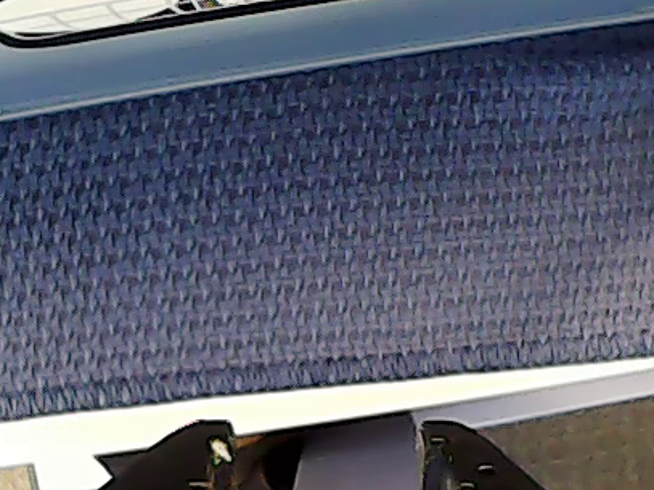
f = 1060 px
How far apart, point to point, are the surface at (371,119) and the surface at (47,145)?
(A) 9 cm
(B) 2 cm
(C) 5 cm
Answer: A
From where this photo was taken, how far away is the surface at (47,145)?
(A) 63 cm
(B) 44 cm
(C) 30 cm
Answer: C
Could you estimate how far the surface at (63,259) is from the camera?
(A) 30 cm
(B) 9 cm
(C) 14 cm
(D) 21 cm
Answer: A
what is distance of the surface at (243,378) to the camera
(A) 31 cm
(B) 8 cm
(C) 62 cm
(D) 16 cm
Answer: A
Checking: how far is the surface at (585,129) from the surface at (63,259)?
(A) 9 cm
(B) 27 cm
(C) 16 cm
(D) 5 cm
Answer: C
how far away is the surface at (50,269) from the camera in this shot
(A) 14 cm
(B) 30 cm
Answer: B
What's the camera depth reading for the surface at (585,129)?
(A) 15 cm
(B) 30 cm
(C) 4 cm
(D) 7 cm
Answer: B
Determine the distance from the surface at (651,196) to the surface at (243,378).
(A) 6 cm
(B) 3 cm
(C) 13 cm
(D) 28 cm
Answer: C
